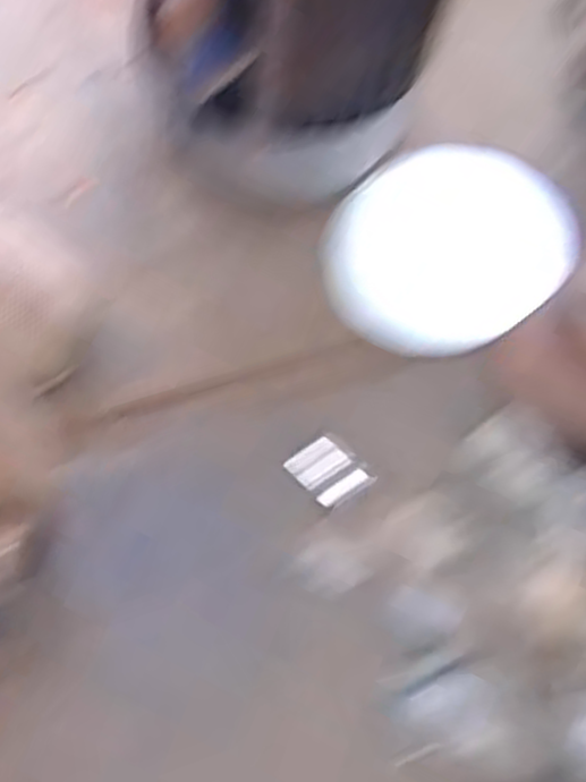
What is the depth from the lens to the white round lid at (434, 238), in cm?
56.5
